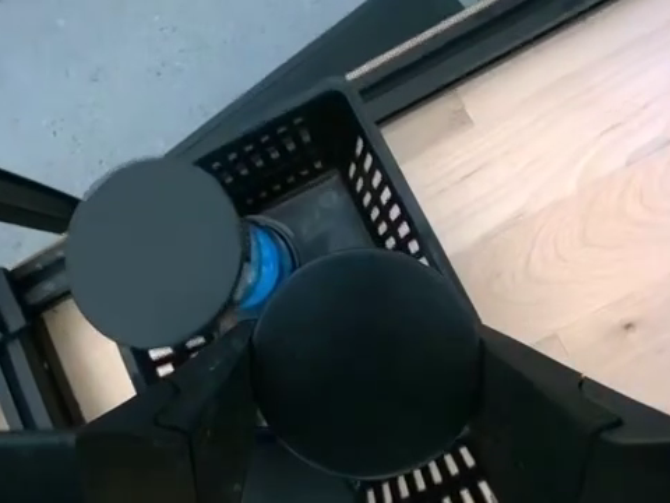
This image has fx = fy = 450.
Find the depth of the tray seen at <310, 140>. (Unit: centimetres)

17.8 cm.

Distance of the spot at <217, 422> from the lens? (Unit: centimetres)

Depth: 6.9 cm.

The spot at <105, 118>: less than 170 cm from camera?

Yes.

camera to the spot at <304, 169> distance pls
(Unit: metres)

Looks like 0.196 m.

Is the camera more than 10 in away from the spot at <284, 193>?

No.

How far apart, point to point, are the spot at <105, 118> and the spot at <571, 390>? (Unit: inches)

Somewhere around 51.7 in.

